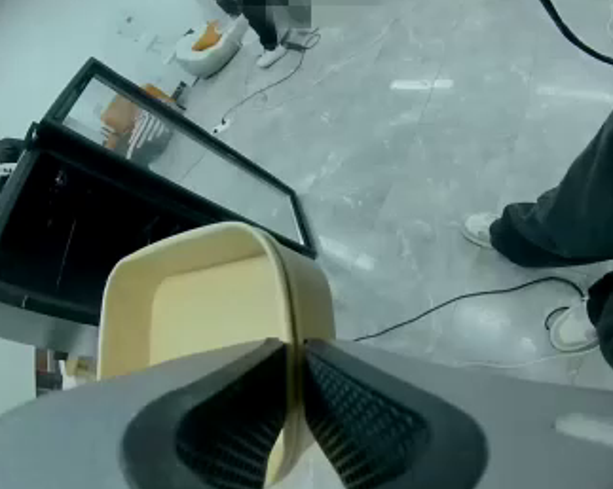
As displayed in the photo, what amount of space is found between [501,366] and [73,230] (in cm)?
118.6

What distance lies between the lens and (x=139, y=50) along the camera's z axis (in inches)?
96.08

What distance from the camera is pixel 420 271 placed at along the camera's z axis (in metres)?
0.95

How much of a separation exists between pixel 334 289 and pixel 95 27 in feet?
11.69

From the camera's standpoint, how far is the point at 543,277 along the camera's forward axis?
0.72 meters

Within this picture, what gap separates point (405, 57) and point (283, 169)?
2.883 feet

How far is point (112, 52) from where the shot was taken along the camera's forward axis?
229.9 cm

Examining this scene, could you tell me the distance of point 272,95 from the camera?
1832mm

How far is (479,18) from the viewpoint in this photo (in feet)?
3.38

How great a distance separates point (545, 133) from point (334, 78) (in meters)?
1.15

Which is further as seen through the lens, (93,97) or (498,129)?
(498,129)

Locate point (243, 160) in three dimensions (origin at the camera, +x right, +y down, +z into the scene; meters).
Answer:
(-0.255, -0.344, 1.113)

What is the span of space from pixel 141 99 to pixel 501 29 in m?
1.55

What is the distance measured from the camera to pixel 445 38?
1.12 metres

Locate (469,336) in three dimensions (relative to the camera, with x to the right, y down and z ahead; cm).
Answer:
(48.9, 28.6, 80.4)

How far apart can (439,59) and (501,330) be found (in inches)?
46.20

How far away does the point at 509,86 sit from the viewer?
897mm

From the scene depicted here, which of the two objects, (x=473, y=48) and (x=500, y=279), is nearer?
(x=500, y=279)

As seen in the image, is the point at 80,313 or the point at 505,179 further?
the point at 505,179

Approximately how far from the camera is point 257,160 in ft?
5.58

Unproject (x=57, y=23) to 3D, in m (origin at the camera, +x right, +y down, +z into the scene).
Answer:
(-2.647, -2.277, 1.841)

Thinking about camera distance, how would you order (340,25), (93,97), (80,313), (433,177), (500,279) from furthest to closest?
1. (340,25)
2. (433,177)
3. (500,279)
4. (93,97)
5. (80,313)

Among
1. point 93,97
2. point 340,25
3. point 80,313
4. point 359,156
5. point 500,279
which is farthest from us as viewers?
point 340,25
